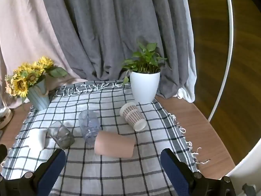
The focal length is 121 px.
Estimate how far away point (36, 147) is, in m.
0.357
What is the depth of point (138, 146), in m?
0.374
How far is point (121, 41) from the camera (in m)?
0.523
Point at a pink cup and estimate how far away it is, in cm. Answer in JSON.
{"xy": [114, 144], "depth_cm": 32.0}
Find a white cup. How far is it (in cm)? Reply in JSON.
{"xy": [38, 138], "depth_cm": 36.3}
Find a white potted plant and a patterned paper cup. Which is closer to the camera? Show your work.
White potted plant: pixel (144, 87), depth: about 48.8 cm
Patterned paper cup: pixel (133, 116), depth: about 41.0 cm
Comparison: 41.0 < 48.8
Closer: patterned paper cup
